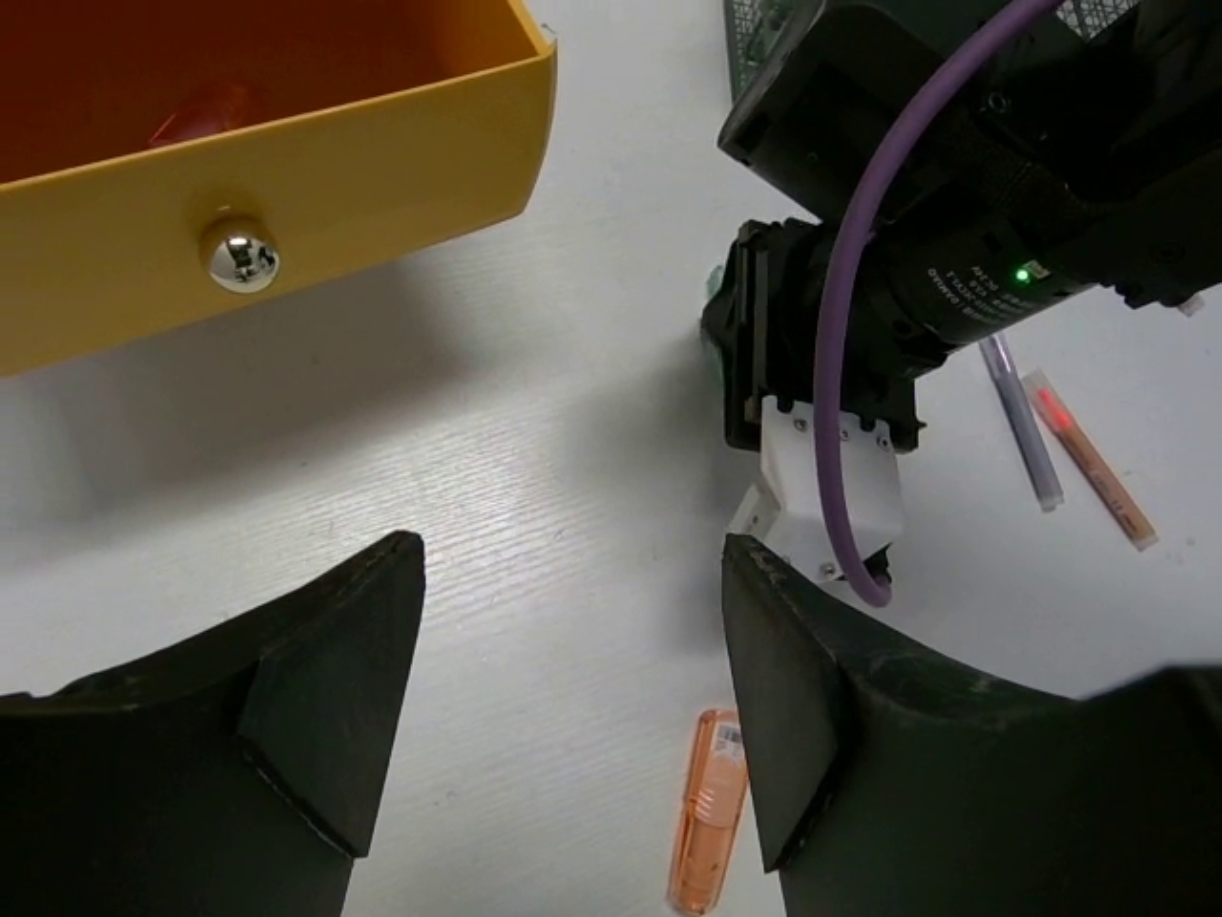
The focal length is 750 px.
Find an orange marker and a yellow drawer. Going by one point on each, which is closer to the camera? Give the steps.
Orange marker: at (703, 812), depth ~ 32.8 cm
Yellow drawer: at (289, 172), depth ~ 21.8 cm
Comparison: 21.8 < 32.8
Answer: yellow drawer
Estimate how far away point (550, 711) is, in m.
0.338
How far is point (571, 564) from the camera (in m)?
0.361
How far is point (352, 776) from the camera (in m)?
0.108
